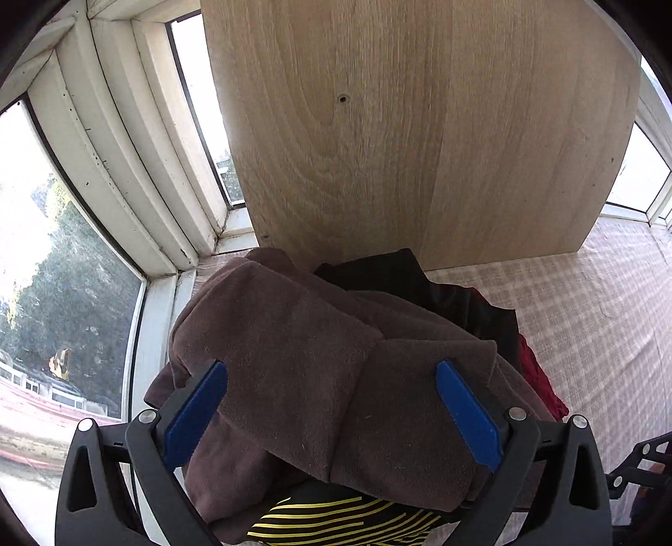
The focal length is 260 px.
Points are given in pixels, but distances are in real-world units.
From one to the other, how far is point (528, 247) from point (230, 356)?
0.397m

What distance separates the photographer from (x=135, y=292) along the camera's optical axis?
25.7cm

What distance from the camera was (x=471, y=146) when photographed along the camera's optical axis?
7.11 inches

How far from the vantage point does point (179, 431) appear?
6.2 centimetres

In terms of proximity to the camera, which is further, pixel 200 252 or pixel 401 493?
pixel 200 252

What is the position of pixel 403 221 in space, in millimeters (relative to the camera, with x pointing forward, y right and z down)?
(245, 71, -62)

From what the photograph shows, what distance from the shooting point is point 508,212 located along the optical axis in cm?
24.3

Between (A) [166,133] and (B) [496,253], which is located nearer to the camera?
(A) [166,133]

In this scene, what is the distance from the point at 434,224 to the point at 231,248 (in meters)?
0.261

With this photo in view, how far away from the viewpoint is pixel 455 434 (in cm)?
9.5

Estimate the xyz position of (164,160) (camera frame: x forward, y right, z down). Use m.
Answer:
(0.205, -0.175, -0.129)

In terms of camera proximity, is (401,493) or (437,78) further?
(437,78)

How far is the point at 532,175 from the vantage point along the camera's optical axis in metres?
0.201

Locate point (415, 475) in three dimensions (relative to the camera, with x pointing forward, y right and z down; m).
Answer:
(0.090, 0.038, 0.088)

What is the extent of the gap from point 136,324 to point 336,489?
0.286m

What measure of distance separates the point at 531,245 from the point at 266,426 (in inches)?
15.55

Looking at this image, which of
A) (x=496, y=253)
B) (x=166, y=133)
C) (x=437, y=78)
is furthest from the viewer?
(x=496, y=253)

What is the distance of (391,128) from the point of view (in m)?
0.168

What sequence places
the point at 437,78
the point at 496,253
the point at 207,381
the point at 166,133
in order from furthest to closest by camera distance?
the point at 496,253 → the point at 166,133 → the point at 437,78 → the point at 207,381

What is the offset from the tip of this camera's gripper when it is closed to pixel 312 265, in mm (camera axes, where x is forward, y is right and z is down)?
(146, -21, -55)

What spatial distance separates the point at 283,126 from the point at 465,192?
0.594ft

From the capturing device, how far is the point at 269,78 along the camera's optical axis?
12.8 cm

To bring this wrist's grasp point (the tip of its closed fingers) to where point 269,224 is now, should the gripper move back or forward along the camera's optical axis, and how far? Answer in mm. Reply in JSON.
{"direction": "forward", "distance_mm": 97}

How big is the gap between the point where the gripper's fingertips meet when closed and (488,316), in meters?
0.146

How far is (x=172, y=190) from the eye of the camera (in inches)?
9.30

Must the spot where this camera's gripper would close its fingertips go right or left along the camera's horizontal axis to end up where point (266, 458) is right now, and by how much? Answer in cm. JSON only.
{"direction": "left", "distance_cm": 3.9}

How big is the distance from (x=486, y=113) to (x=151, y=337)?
16.20 inches
